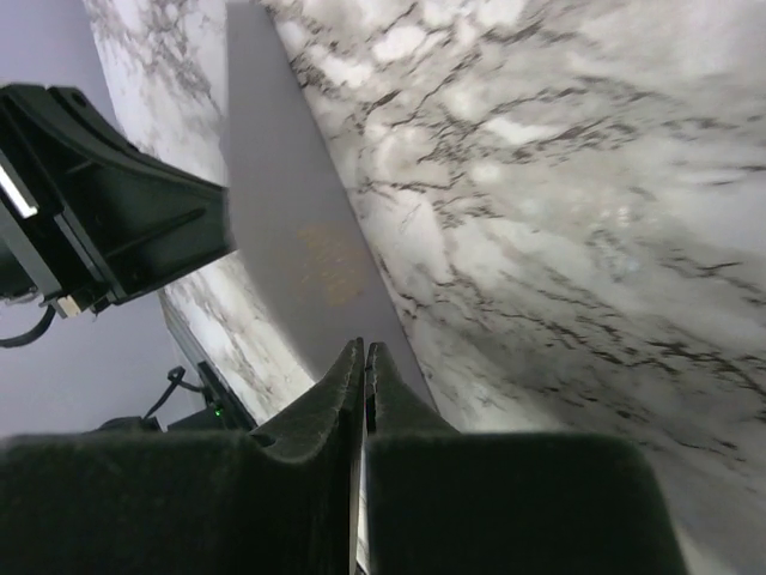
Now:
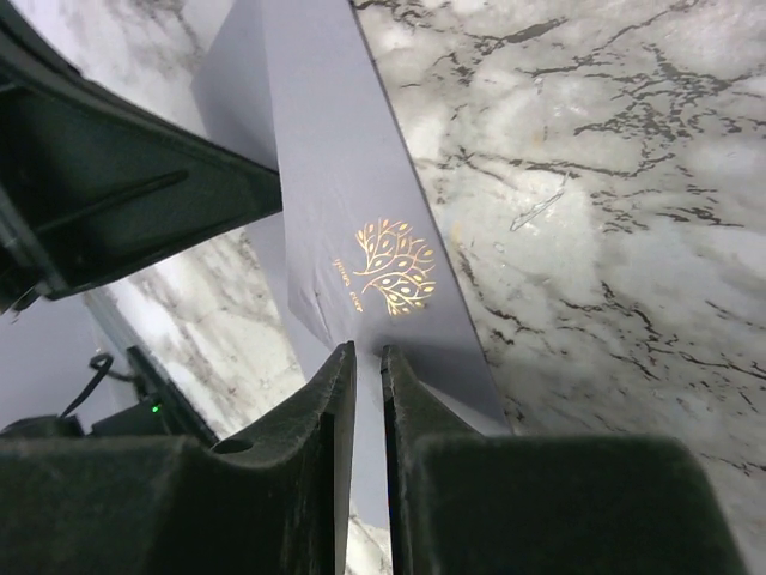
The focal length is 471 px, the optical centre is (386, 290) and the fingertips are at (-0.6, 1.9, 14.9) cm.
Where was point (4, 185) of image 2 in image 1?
[84, 226]
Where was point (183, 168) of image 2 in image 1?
[201, 206]
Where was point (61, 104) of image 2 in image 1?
[118, 171]
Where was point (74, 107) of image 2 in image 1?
[126, 172]
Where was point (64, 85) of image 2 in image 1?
[122, 158]
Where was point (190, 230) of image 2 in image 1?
[208, 252]
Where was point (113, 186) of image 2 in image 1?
[155, 223]
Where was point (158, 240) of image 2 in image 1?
[187, 260]
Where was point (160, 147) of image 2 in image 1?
[185, 193]
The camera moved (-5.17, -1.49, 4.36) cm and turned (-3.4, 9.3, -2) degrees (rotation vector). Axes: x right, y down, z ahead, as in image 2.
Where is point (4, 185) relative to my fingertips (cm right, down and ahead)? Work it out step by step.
In image 1: (84, 226)
Lens distortion: small
Without the rotation = (84, 226) rotated by (3.4, -9.3, 2) degrees = (-39, 173)
Shift in x = -39 - 4 = -43 px
Pixels from centre = -39 - 386 = -425 px
Depth = (focal length * move right - pixels from centre * move ahead) / shift = (471 * (-5.17) - (-425) * 4.36) / (-43) = (-2435.07 - (-1853)) / (-43) = -582.07 / (-43) = 13.5 cm
Right of the camera ~ -11.1 cm
Down from the camera ~ -3.1 cm
From the fingertips = (right, down, depth) - fingertips = (-11.1, -3.1, 13.5) - (-0.6, 1.9, 14.9) = (-10.5, -5.0, -1.4) cm
If I closed now, would that point be between the fingertips? no
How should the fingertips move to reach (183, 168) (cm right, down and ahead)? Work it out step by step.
In image 1: (201, 206)
Lens distortion: small
Without the rotation = (201, 206) rotated by (3.4, -9.3, 2) degrees = (106, 160)
Shift in x = 106 - 183 = -77 px
Pixels from centre = 106 - 386 = -280 px
Depth = (focal length * move right - pixels from centre * move ahead) / shift = (471 * (-5.17) - (-280) * 4.36) / (-77) = (-2435.07 - (-1220.8)) / (-77) = -1214.27 / (-77) = 15.8 cm
Right of the camera = (x - centre x) * depth / focal length = (183 - 386) * 15.8 / 471 = -6.8 cm
Down from the camera = (y - centre y) * depth / focal length = (168 - 290) * 15.8 / 471 = -4.1 cm
From the fingertips = (right, down, depth) - fingertips = (-6.8, -4.1, 15.8) - (-0.6, 1.9, 14.9) = (-6.2, -6.0, 0.9) cm
If I closed now, would that point be between the fingertips? no
